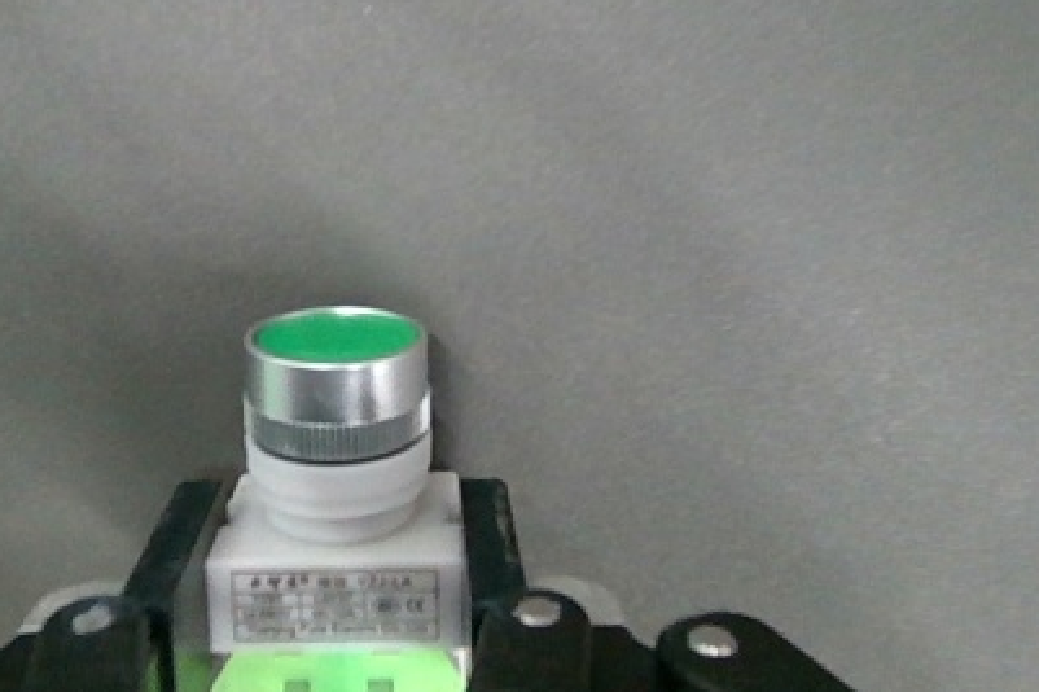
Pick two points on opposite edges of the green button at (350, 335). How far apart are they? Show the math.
True span: about 2.5 cm
Opposite edges: (255, 335), (421, 335)
Apparent span = 421 - 255 = 166 px
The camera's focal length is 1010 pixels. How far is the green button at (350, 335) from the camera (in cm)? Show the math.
Distance from the camera = focal length * true span / apparent span = 1010 * 2.5 / 166 = 15.2 cm
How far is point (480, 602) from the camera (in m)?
0.124
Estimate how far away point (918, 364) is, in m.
0.162
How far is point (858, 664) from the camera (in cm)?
17.0
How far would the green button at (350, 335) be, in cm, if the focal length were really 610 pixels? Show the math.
Distance from the camera = focal length * true span / apparent span = 610 * 2.5 / 166 = 9.2 cm
